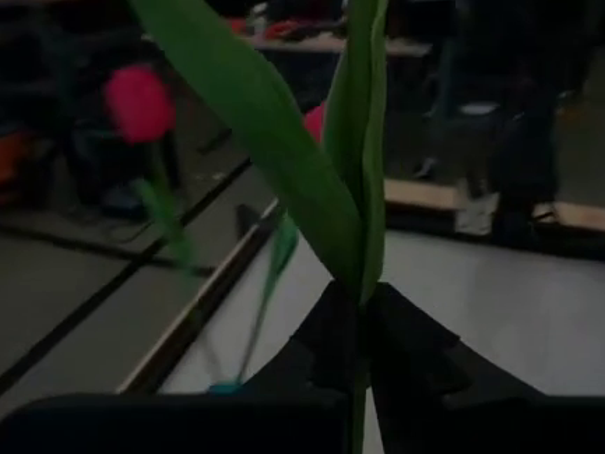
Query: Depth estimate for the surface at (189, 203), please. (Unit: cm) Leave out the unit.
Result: 266.8
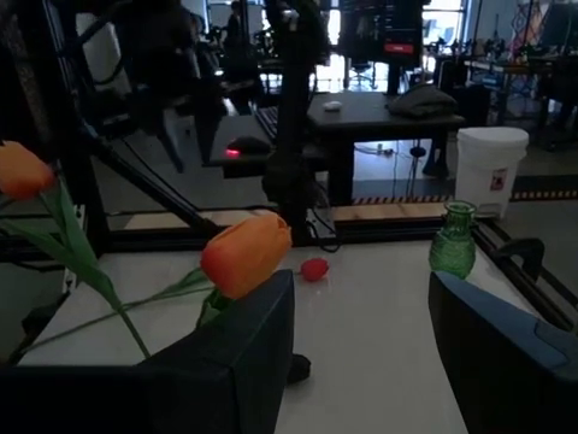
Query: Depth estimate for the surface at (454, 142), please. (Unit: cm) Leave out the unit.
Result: 347.6
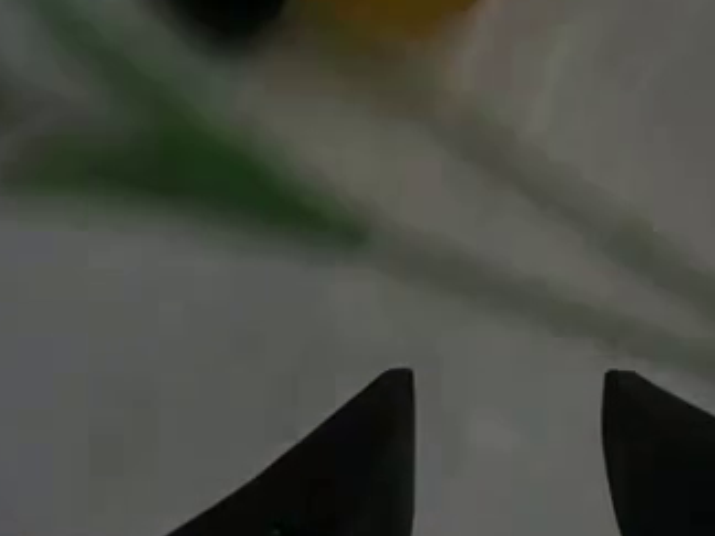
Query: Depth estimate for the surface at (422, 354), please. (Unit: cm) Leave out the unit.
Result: 20.5
